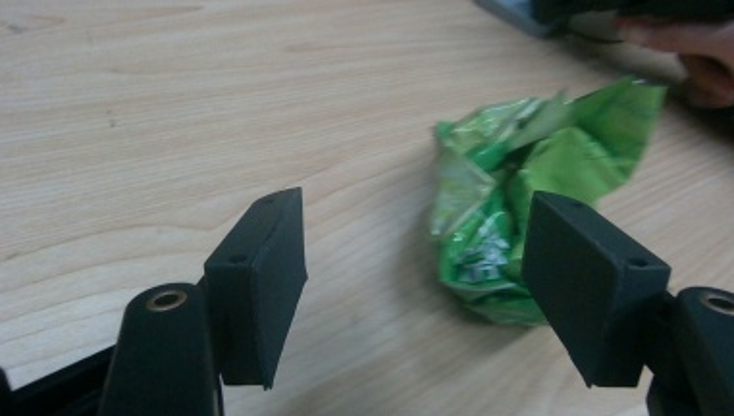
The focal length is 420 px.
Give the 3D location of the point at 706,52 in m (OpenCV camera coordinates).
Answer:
(0.184, -0.084, 0.221)

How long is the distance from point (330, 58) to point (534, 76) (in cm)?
13.2

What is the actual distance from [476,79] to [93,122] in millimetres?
205

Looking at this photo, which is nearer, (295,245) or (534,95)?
(295,245)

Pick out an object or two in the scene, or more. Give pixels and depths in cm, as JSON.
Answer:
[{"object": "wrapper", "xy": [509, 199], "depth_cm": 15.0}]

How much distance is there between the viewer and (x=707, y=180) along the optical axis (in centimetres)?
23.1

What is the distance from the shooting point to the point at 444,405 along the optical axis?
13.9 cm

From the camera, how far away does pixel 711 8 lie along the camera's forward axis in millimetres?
207

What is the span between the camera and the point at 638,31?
24.1cm

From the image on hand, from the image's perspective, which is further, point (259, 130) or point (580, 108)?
point (259, 130)

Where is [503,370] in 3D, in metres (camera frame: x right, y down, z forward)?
(0.049, 0.059, 0.149)

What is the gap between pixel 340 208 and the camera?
0.594 ft

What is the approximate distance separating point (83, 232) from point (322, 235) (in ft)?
0.291

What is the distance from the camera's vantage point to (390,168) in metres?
0.200

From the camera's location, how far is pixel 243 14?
0.260 m

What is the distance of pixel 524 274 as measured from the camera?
0.344 feet

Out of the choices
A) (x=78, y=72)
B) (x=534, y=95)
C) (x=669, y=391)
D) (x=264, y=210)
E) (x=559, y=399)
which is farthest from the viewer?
(x=534, y=95)

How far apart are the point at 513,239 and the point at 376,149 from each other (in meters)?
0.087
